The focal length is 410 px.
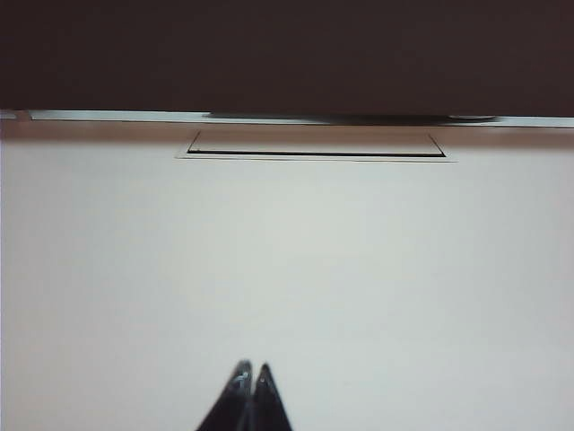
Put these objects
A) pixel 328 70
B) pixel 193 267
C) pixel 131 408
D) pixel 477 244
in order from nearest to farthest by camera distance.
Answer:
pixel 131 408
pixel 193 267
pixel 477 244
pixel 328 70

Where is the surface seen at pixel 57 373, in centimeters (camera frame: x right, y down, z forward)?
(-15.8, 10.5, 27.2)

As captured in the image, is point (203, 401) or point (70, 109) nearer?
point (203, 401)

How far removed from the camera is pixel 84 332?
11.94 inches

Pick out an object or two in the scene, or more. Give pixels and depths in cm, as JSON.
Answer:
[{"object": "rectangular hatch", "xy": [314, 148], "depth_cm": 61.8}]

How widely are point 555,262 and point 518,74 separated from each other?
39.1 centimetres

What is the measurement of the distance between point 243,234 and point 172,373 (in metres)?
0.169

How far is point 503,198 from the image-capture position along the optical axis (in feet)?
1.589

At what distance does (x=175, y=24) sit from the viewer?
610mm

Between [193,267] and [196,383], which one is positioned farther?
[193,267]

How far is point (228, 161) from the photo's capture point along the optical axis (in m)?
0.573

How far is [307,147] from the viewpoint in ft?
2.029

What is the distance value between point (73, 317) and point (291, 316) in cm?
16.9

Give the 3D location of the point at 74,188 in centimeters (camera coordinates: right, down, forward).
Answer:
(-26.9, -3.5, 50.1)

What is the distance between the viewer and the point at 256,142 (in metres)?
0.635

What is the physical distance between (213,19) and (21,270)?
43.4 cm

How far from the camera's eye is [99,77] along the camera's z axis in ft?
2.156

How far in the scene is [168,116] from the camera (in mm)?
691
